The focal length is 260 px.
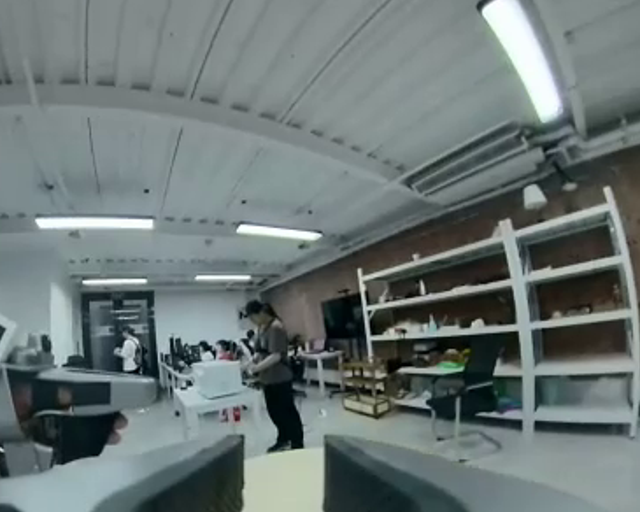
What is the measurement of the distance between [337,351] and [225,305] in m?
2.435

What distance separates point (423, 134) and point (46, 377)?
2.881 metres

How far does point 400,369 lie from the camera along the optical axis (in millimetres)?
3040

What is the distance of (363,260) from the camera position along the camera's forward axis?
4.501m

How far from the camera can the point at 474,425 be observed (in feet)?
7.213

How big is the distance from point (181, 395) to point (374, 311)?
277.9cm

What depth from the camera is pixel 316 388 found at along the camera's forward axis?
460.8 centimetres

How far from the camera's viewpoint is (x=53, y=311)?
2790mm

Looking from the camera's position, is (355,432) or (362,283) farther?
(362,283)

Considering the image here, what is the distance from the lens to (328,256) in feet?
16.463

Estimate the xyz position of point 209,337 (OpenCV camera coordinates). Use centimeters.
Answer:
(-216.9, 157.2, 470.4)

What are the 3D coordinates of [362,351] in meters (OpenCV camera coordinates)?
(0.691, 1.489, 3.979)

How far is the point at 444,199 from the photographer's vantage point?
316.5 cm

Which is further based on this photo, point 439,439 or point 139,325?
point 139,325

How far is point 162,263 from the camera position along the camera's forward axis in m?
4.358

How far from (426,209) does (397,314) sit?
1539 millimetres

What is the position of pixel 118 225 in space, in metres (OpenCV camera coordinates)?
(-1.895, -0.363, 2.112)

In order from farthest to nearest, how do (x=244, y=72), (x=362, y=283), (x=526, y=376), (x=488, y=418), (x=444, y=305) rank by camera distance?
(x=362, y=283) > (x=444, y=305) > (x=488, y=418) > (x=526, y=376) > (x=244, y=72)

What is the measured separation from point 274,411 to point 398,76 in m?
2.836

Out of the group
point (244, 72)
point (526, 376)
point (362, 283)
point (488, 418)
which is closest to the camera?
point (244, 72)

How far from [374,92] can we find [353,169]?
0.783 meters

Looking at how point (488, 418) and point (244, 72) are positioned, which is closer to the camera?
point (244, 72)

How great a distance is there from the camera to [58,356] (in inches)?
107.99
